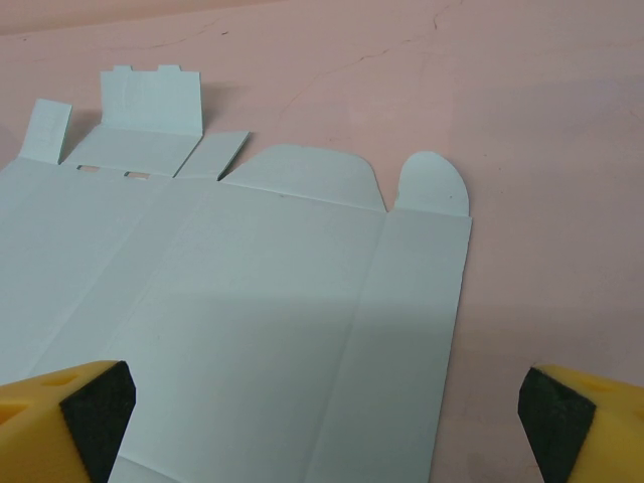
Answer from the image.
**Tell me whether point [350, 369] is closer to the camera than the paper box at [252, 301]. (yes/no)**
yes

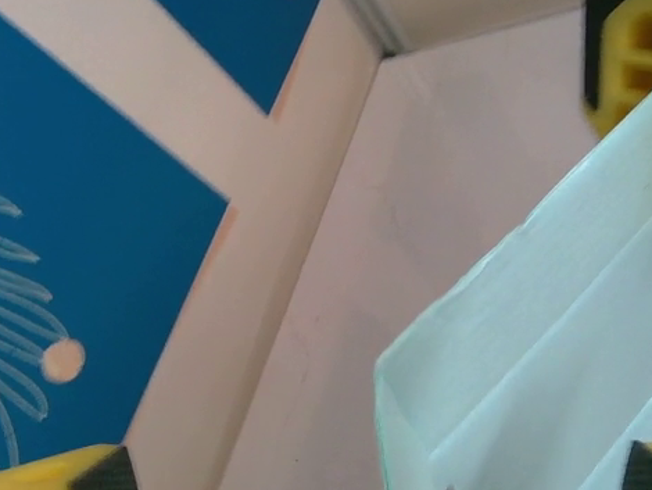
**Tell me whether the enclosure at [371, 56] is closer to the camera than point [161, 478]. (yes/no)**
no

